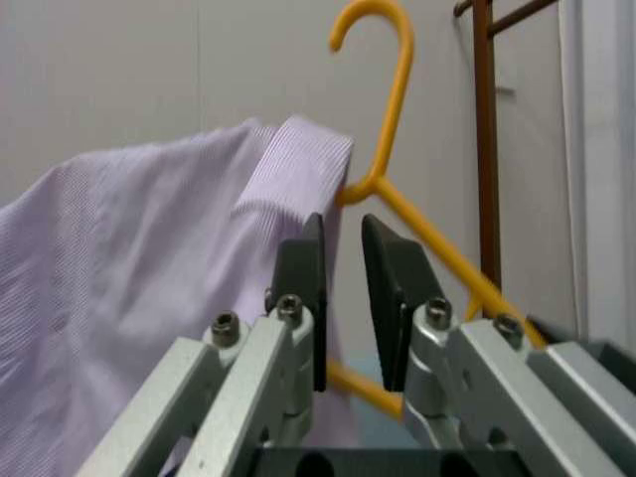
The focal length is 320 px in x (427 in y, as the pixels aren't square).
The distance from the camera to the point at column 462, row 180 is 883 mm.
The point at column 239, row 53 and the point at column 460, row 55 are 610 mm apart.
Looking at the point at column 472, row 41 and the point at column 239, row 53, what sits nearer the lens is the point at column 239, row 53.
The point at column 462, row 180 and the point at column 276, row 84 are 537 mm apart.
